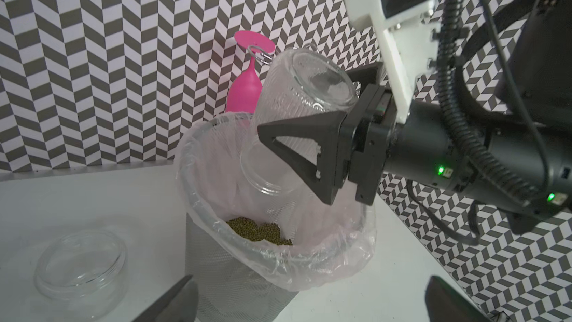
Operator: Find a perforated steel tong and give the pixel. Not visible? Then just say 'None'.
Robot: None
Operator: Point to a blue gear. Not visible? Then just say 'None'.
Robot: None
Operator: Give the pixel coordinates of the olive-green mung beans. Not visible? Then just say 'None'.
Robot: column 258, row 230
